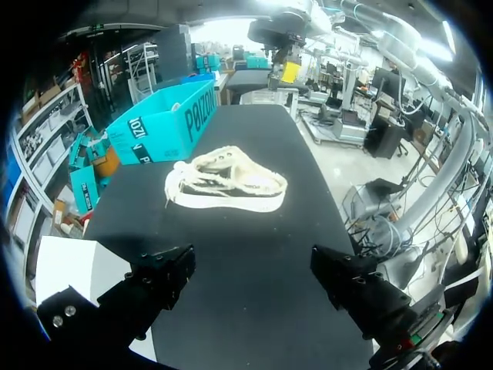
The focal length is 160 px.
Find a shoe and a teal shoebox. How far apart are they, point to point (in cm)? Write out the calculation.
Shoe: at (206, 176), depth ≈ 27.4 cm
Teal shoebox: at (159, 130), depth ≈ 36.1 cm
Difference in the image plane ≈ 20.6 cm
Depth difference = 36.1 - 27.4 = 8.7 cm
Distance = sqrt(difference in the image plane^2 + depth difference^2) = sqrt(20.6^2 + 8.7^2) = 22.4 cm
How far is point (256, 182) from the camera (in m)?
0.341
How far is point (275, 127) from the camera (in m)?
0.589
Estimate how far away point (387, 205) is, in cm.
78.1
